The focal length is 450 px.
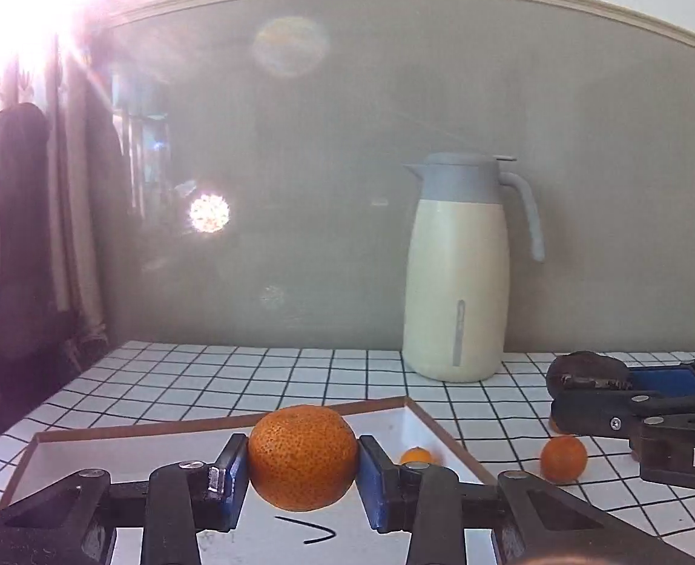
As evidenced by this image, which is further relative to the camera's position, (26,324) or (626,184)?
(626,184)

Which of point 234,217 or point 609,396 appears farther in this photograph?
point 234,217

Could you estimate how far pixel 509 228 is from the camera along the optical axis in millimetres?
634

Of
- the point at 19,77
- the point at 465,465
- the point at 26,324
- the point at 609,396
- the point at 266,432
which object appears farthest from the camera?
the point at 19,77

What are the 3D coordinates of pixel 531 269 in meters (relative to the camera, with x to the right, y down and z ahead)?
(0.278, -0.024, 0.644)

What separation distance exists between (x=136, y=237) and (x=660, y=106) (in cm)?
89.1

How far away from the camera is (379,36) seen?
1.953ft

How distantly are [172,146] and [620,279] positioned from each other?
0.731m

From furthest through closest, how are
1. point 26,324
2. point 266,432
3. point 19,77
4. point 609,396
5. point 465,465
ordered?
point 19,77, point 26,324, point 465,465, point 609,396, point 266,432

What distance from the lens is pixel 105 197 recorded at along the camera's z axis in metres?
0.659

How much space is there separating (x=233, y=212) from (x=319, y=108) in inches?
7.87

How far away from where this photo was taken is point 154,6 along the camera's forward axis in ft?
1.949

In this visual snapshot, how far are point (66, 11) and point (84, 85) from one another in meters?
0.148

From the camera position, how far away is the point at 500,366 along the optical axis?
562 millimetres

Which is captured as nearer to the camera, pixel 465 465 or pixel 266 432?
pixel 266 432

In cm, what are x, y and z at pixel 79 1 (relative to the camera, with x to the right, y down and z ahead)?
(-42.4, -49.1, 55.1)

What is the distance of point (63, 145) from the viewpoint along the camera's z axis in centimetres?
59.1

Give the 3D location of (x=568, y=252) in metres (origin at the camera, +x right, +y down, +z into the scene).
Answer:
(0.338, -0.053, 0.636)

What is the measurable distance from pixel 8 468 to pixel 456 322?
0.499 m

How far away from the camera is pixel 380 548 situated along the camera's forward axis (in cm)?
26.4

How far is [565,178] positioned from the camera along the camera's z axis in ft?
2.021

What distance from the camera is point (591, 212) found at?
0.622 meters

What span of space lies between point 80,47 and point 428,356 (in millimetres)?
712
